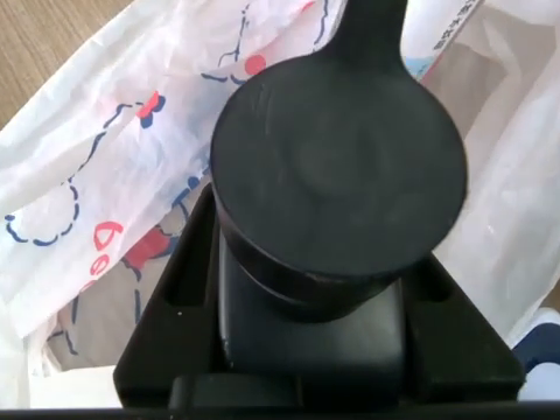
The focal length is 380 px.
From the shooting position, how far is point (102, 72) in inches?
5.68

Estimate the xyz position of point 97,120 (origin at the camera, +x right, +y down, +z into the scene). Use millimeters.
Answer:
(-70, -34, 141)

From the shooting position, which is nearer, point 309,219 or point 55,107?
point 309,219

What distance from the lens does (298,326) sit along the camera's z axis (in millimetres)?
69

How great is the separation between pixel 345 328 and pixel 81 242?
0.439 ft

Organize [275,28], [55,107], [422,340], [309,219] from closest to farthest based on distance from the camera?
1. [309,219]
2. [422,340]
3. [55,107]
4. [275,28]

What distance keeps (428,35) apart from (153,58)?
11.9 centimetres

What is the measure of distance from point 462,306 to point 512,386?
1.7 cm

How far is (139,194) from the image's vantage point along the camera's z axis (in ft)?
0.622

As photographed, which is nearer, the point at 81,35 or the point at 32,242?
the point at 32,242

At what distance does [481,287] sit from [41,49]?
0.309 metres

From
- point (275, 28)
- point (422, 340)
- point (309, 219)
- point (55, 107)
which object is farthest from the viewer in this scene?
point (275, 28)

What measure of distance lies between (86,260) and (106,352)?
78 mm

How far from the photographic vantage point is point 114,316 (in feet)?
0.719

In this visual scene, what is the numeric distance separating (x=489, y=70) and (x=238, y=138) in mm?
217

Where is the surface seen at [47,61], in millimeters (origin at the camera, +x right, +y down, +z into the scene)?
(-166, -106, 259)

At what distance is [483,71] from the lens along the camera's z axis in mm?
221

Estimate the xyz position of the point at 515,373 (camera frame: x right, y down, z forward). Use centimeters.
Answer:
(4.1, 2.9, 6.9)

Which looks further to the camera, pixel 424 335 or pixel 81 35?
pixel 81 35

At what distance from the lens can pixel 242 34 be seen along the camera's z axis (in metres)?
0.215

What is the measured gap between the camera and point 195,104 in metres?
0.227

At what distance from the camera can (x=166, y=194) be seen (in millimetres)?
210

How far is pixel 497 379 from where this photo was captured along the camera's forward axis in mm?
68
